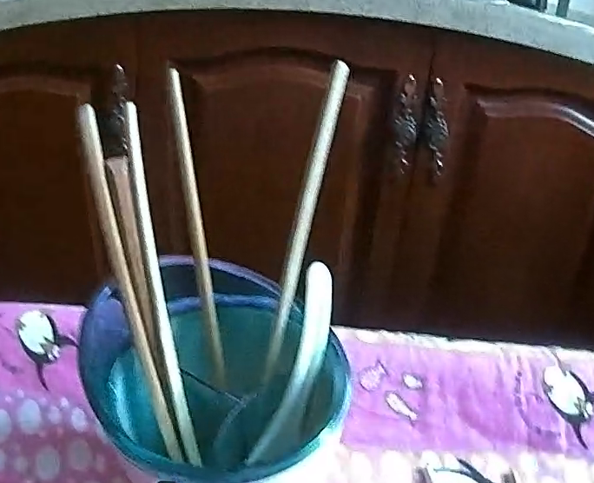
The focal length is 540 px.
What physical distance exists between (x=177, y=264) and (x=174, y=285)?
0.036 ft

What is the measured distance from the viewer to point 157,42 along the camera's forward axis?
0.672 meters

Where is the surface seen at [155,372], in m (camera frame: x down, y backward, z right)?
(0.061, -0.248, -0.069)

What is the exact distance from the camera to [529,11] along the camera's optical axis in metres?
0.653

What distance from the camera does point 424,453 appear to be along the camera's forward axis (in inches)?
12.66

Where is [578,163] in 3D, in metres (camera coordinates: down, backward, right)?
(-0.137, -0.733, 0.419)

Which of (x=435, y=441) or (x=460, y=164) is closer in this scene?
(x=435, y=441)

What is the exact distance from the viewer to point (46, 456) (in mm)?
298

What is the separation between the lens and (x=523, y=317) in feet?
2.852

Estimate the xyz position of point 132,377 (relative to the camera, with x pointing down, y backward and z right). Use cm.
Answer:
(6.3, -24.6, -8.1)

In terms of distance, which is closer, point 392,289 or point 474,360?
point 474,360

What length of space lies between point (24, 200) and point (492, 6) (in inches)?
28.77

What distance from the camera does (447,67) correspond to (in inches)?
26.80

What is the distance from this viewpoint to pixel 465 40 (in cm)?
65.9

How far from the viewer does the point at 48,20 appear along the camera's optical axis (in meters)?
0.635

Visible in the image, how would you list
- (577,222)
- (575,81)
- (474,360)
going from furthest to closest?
(577,222) > (575,81) > (474,360)

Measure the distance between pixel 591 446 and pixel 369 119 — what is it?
0.522 metres

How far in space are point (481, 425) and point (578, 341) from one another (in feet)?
2.274

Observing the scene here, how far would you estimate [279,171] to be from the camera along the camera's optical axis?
76.4cm

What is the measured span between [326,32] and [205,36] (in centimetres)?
15.5

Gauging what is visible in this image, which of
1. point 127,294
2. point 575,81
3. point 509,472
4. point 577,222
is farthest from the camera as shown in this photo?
point 577,222

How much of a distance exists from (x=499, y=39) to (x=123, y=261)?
23.84 inches

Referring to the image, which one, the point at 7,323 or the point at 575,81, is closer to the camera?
the point at 7,323
